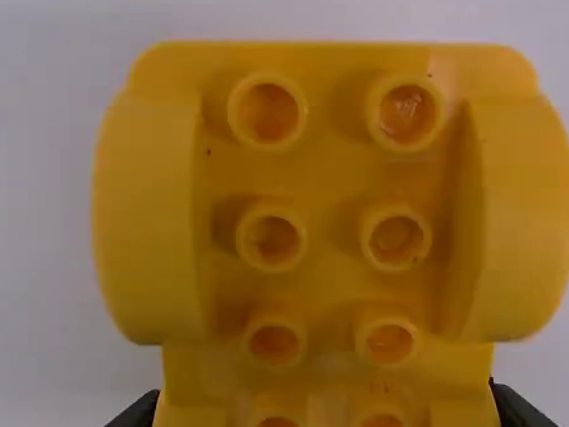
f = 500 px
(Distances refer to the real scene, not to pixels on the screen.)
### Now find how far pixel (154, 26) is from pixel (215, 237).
About 73 millimeters.

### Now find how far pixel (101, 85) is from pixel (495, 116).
About 96 millimeters.

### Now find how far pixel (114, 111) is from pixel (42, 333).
About 98 millimeters.

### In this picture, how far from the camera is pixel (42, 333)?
137 millimeters from the camera.

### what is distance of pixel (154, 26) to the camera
121 millimeters or so.

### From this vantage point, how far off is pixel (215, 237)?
Roughly 70 millimeters.

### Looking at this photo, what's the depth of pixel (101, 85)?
About 125 millimeters.

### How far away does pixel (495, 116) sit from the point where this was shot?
Maybe 62 millimeters.

